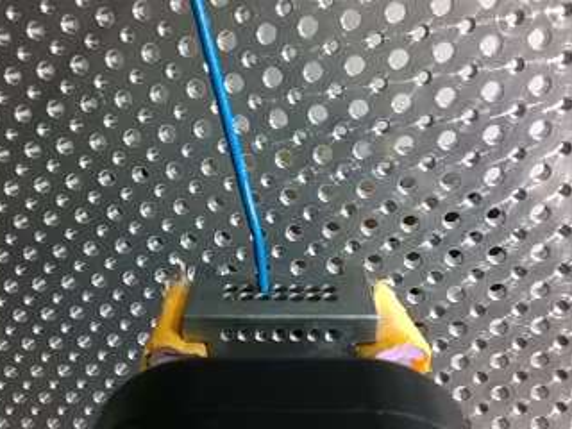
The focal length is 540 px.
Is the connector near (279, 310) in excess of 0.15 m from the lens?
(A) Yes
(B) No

B

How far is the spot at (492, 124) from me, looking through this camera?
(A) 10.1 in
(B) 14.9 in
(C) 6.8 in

A

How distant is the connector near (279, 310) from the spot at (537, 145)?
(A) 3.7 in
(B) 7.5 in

B

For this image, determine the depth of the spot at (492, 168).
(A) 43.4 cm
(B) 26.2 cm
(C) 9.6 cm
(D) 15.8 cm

B

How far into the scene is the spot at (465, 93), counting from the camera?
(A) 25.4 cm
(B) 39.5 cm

A

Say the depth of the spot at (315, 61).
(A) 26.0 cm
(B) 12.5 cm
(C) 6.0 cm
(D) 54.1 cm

A

